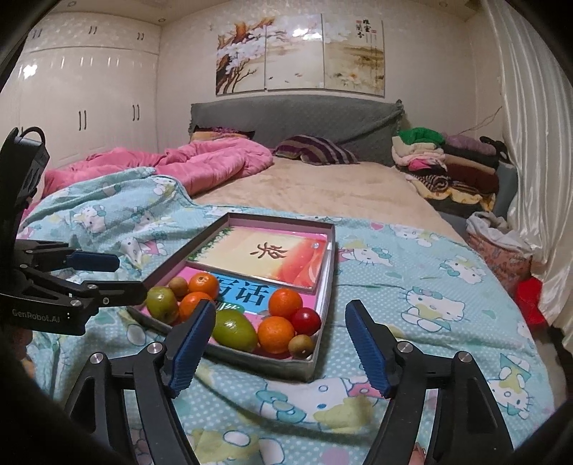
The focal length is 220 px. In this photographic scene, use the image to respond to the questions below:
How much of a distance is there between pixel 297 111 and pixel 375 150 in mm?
803

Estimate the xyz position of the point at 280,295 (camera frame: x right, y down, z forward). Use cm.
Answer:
(-0.2, 5.4, 23.1)

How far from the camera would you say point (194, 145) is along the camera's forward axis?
131.8 cm

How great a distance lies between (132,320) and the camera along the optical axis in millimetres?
206

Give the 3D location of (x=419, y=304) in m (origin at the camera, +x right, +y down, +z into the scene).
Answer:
(0.181, 0.079, 0.245)

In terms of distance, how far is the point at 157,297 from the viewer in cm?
21.6

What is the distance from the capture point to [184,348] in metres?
0.074

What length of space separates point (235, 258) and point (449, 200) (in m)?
1.500

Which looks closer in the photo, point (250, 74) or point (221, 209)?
point (221, 209)

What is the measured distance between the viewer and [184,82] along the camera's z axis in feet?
6.558

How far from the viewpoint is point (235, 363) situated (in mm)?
181

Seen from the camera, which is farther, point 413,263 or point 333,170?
point 333,170

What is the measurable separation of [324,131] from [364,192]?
1.319m

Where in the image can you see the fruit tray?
(324, 297)

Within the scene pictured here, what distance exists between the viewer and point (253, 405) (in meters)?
0.133

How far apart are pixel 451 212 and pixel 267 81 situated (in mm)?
2103

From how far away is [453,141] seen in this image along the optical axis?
3.804ft

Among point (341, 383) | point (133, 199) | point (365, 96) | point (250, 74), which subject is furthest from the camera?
point (250, 74)
